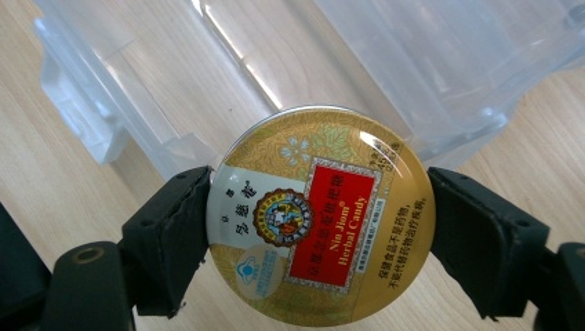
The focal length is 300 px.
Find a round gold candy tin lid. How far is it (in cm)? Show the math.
Position in the image: (322, 203)
Opposite edges: (207, 217), (433, 217)
Apparent size = 433 - 207 = 226 px
Physical size ≈ 6.6 cm
Depth = focal length · physical size / apparent size = 300 · 6.6 / 226 = 8.8 cm
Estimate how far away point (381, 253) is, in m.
0.087
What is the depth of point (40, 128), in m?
0.238
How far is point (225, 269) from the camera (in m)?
0.089
